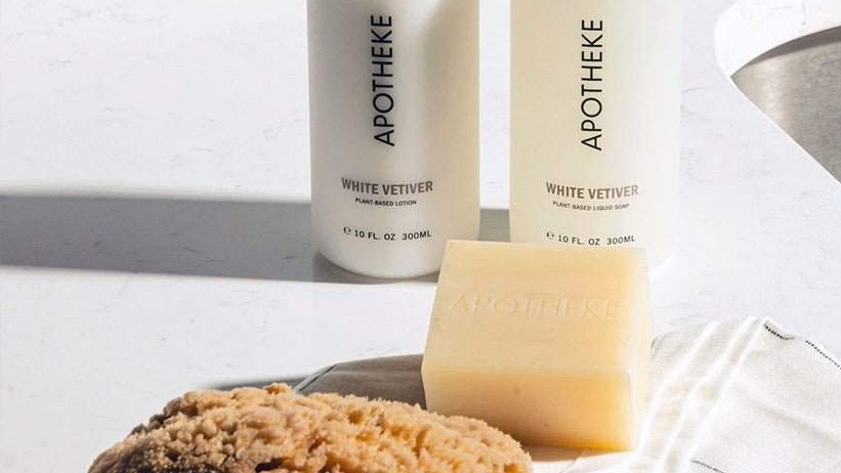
Prompt: how long is the thing, the embossed apotheke logo on soap
Response: Around 5.2 cm long.

Prompt: Let's figure out how wide the cream colored soap bar at column 542, row 342 is.
Response: Around 7.0 cm across.

Prompt: I want to know how far the embossed apotheke logo on soap at column 536, row 306 is from the cream colored soap bar at column 542, row 342.
Response: Roughly 1.6 cm.

Prompt: Range to the embossed apotheke logo on soap?
Response: Roughly 76.6 cm from the viewpoint.

